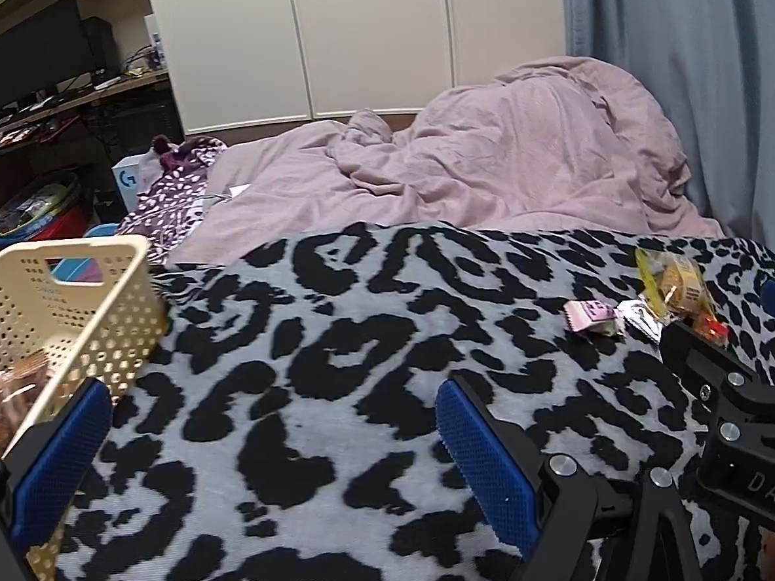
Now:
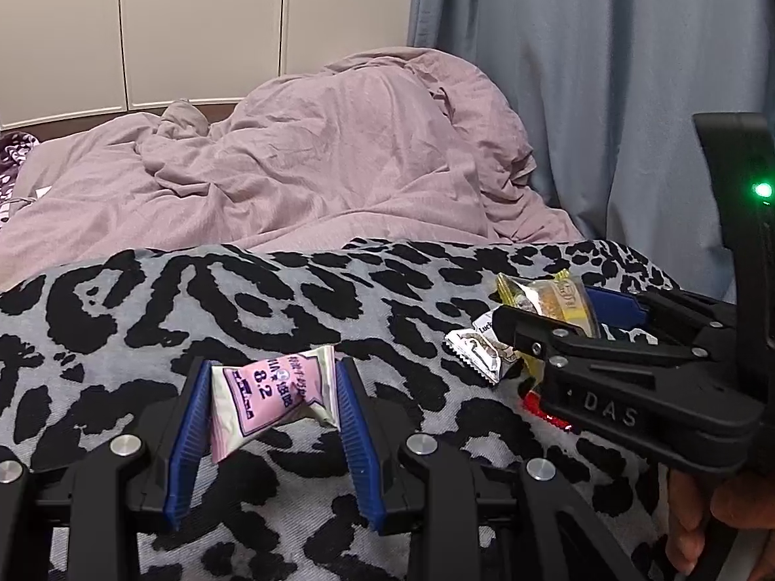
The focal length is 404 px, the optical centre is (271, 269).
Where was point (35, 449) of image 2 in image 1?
[291, 364]
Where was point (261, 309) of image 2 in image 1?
[475, 270]
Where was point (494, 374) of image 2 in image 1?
[656, 336]
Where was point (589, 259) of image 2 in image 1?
[730, 253]
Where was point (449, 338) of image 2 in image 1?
[621, 306]
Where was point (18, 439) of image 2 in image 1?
[274, 356]
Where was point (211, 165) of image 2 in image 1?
[403, 168]
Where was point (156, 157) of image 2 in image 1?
[351, 160]
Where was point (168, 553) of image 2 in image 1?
[405, 442]
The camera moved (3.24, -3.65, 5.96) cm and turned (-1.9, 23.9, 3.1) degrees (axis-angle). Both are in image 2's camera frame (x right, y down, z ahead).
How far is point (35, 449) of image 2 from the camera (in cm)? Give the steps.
In image 1: (291, 364)
Lens distortion: too large to triangulate
Depth ≈ 15.2 cm
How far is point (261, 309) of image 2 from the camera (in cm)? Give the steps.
In image 1: (475, 270)
Lens distortion: too large to triangulate
Depth ≈ 23.0 cm
